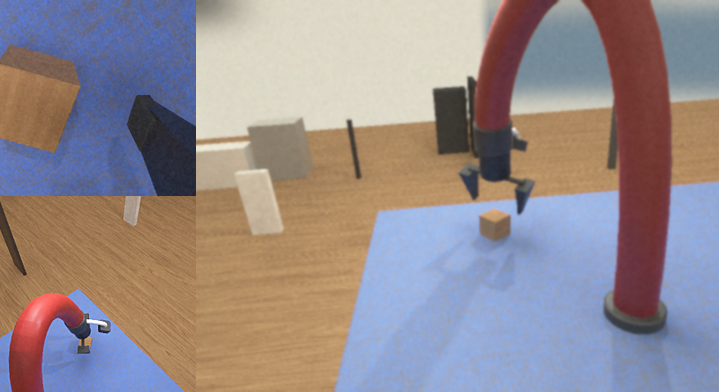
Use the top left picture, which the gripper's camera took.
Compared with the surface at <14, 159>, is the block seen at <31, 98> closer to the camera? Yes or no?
yes
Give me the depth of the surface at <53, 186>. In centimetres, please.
Estimated at 22.5cm.
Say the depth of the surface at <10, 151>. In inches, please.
The depth is 7.9in.
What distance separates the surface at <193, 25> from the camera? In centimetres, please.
It's roughly 18.3cm from the lens.
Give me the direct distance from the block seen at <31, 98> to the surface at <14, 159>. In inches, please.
Roughly 3.9in.
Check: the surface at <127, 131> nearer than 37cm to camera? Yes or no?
yes
